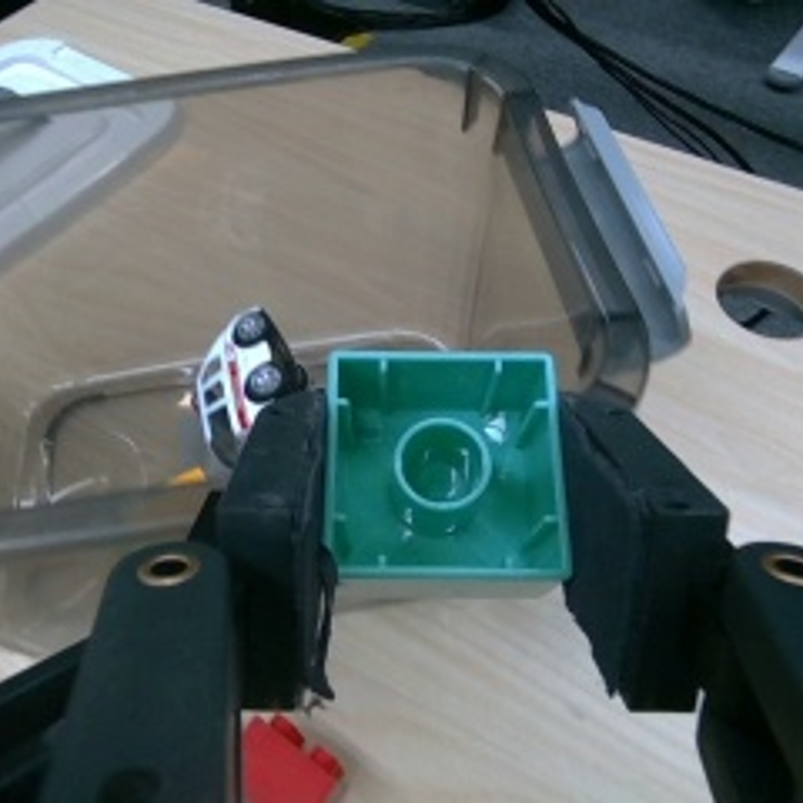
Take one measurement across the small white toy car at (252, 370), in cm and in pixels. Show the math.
Real size: about 4.5 cm
Endpoints: (201, 426), (280, 340)
Size in the image = sqrt((280 - 201)^2 + (426 - 340)^2) = 117 px
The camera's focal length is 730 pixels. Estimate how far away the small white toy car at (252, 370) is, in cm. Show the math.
Distance from the camera = focal length * real size / size in the image = 730 * 4.5 / 117 = 28.1 cm
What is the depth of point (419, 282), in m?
0.314
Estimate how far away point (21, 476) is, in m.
0.308
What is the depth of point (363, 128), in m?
0.257
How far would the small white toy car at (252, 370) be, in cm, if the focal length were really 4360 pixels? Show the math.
Distance from the camera = focal length * real size / size in the image = 4360 * 4.5 / 117 = 167.7 cm
